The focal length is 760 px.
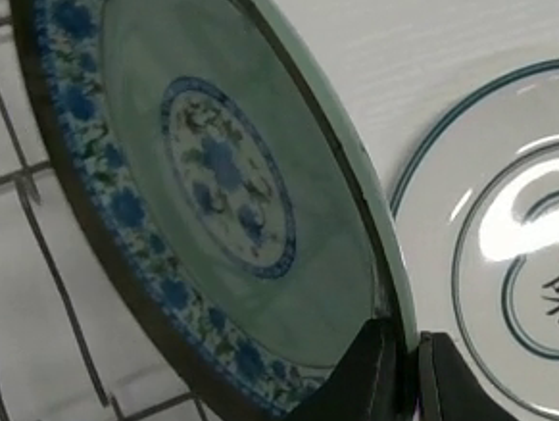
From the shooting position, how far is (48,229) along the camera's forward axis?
345 millimetres

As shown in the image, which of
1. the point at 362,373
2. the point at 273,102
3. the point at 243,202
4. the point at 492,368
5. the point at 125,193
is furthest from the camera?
the point at 492,368

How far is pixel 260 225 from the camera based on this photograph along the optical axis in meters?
0.187

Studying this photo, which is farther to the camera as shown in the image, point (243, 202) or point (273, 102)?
point (243, 202)

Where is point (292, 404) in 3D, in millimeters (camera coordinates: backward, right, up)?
(-199, 4, -51)

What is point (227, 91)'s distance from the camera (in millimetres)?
174

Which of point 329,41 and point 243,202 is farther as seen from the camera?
point 329,41

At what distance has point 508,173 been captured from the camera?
339 millimetres

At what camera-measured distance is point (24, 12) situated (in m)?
0.206

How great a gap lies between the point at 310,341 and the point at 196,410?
0.163 m

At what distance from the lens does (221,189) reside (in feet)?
0.631

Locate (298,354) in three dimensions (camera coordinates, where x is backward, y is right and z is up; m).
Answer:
(-0.194, 0.005, -0.037)

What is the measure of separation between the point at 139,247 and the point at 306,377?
0.065 meters

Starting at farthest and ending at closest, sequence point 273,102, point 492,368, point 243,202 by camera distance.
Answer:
point 492,368 → point 243,202 → point 273,102

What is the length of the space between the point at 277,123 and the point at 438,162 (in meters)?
0.191

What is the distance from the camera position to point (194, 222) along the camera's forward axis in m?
0.207

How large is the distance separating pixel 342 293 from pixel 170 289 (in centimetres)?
7.1

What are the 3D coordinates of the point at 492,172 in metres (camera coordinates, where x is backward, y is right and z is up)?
(-0.339, 0.098, 0.018)

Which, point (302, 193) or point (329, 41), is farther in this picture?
point (329, 41)

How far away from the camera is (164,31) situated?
180mm

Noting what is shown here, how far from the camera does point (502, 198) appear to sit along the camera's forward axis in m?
0.338

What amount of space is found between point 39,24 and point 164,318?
86 millimetres

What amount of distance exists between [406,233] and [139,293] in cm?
14.5
